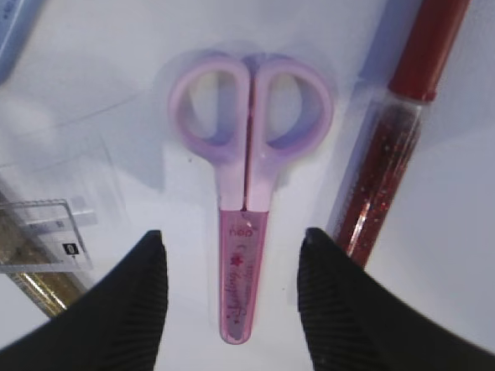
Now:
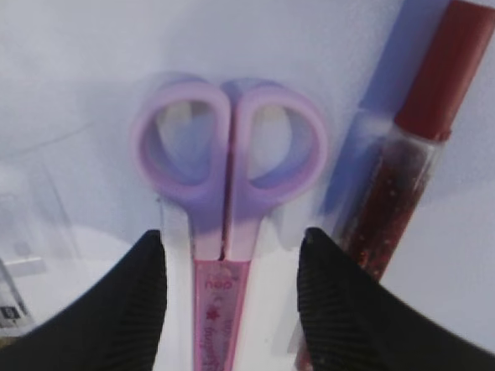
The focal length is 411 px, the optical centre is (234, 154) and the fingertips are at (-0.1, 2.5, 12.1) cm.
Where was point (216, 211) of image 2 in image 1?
[238, 168]
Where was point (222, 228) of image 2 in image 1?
[244, 183]
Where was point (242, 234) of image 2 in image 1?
[261, 188]
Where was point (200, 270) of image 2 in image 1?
[225, 219]
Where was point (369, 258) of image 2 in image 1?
[369, 208]
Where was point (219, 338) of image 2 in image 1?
[242, 283]
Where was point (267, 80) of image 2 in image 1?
[280, 54]
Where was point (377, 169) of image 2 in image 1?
[375, 129]
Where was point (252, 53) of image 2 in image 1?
[268, 30]
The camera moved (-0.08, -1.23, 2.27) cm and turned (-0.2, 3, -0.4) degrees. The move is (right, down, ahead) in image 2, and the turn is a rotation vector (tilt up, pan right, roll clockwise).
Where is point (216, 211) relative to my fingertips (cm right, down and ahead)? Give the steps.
In image 1: (238, 168)
Lens distortion: small
Without the rotation = (238, 168) rotated by (0.2, -3, 0.4) degrees = (216, 167)
Parallax in y = 167 − 211 = -44 px
Pixels from centre = 167 − 154 = 13 px
Depth = (focal length × move down − pixels from centre × move ahead) ÷ parallax = (411 × (-1.23) − 13 × 2.27) ÷ (-44) = (-505.53 − 29.51) ÷ (-44) = -535.04 ÷ (-44) = 12.2 cm
Right of the camera = (x − centre x) × depth ÷ focal length = (216 − 234) × 12.2 ÷ 411 = -0.5 cm
Down from the camera = (y − centre y) × depth ÷ focal length = (211 − 154) × 12.2 ÷ 411 = 1.7 cm
Offset = (right, down, depth) − fingertips = (-0.5, 1.7, 12.2) − (-0.1, 2.5, 12.1) = (-0.4, -0.8, 0.1) cm
Between the fingers? yes
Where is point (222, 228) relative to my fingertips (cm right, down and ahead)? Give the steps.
In image 1: (244, 183)
Lens distortion: small
Without the rotation = (244, 183) rotated by (0.2, -3, 0.4) degrees = (222, 182)
Parallax in y = 182 − 228 = -46 px
Pixels from centre = 182 − 154 = 28 px
Depth = (focal length × move down − pixels from centre × move ahead) ÷ parallax = (411 × (-1.23) − 28 × 2.27) ÷ (-46) = (-505.53 − 63.56) ÷ (-46) = -569.09 ÷ (-46) = 12.4 cm
Right of the camera = (x − centre x) × depth ÷ focal length = (222 − 234) × 12.4 ÷ 411 = -0.4 cm
Down from the camera = (y − centre y) × depth ÷ focal length = (228 − 154) × 12.4 ÷ 411 = 2.2 cm
Offset = (right, down, depth) − fingertips = (-0.4, 2.2, 12.4) − (-0.1, 2.5, 12.1) = (-0.3, -0.3, 0.3) cm
Between the fingers? yes
